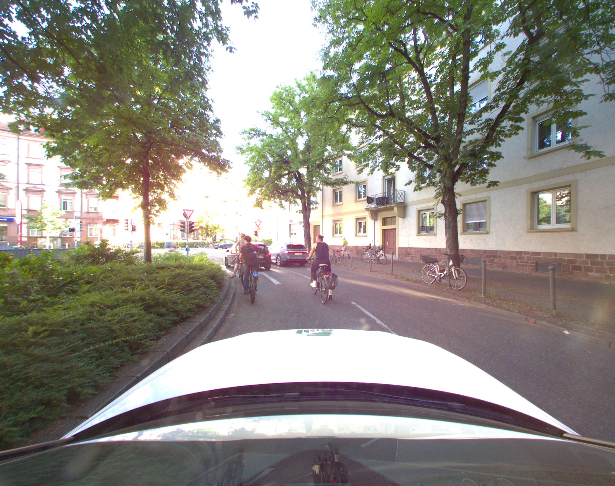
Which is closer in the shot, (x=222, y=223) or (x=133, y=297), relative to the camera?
(x=133, y=297)

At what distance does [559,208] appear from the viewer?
909 centimetres

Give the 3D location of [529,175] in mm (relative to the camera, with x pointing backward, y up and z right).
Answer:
(-9502, 2681, 9000)

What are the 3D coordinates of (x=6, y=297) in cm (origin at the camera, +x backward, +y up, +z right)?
(-300, -72, -398)

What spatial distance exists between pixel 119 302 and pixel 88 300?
0.49 m

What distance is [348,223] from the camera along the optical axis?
69.2ft

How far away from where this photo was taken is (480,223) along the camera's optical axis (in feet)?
38.1

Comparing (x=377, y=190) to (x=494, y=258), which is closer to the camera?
(x=494, y=258)

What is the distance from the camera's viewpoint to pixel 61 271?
4.54 meters

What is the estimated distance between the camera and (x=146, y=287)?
4.42m

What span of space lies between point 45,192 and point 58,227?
5.08 meters

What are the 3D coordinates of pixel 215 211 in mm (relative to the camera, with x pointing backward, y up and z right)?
(-48411, 6282, -20233)

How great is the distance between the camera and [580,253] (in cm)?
796

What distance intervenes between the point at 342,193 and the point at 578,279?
16.2 meters

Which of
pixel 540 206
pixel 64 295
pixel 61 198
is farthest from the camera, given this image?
pixel 61 198

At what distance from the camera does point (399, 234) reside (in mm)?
16505

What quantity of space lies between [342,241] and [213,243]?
128ft

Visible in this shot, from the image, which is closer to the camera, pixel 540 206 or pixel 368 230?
pixel 540 206

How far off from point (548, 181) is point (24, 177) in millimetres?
54814

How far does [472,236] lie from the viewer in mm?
11890

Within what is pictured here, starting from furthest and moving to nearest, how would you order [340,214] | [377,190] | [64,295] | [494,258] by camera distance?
[340,214], [377,190], [494,258], [64,295]

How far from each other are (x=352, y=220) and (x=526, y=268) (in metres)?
12.7

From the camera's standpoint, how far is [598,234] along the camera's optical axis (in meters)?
7.56
